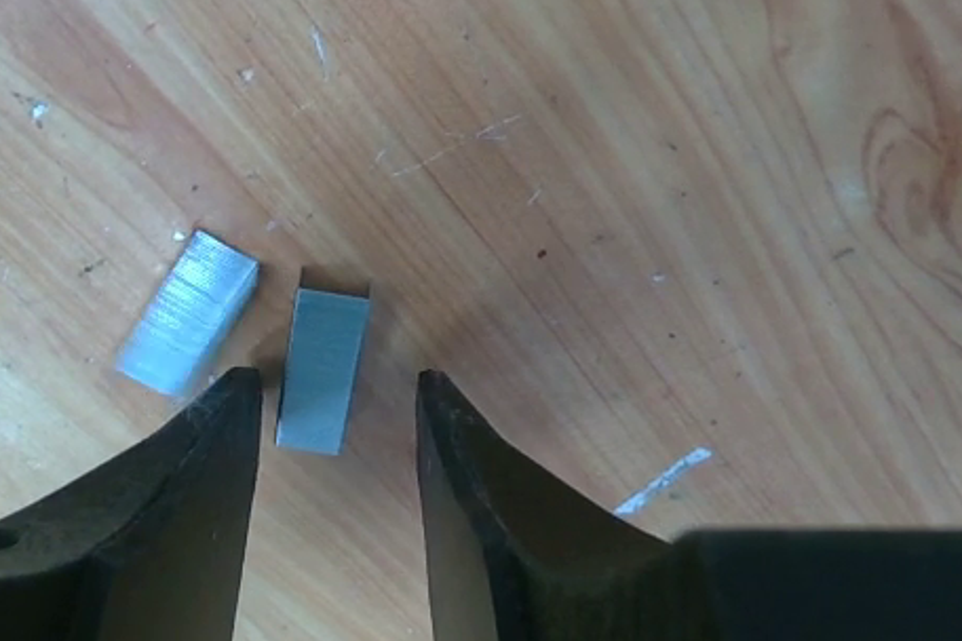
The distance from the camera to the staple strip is 146 mm.
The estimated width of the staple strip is 12 mm.
